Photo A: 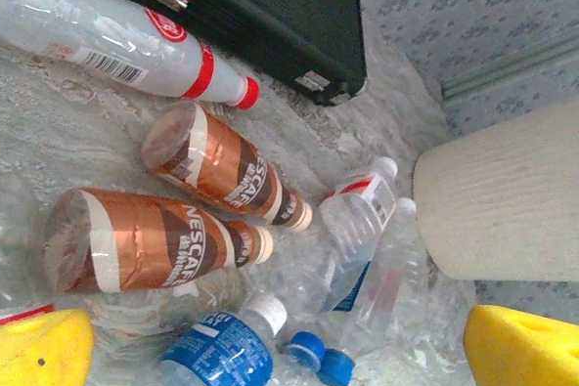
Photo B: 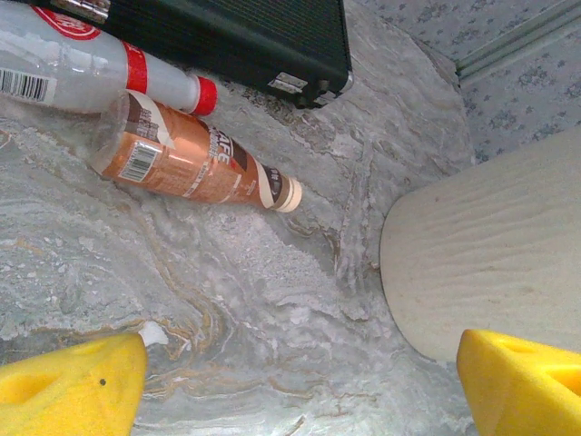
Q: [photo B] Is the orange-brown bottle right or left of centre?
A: left
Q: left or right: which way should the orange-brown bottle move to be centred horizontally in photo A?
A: right
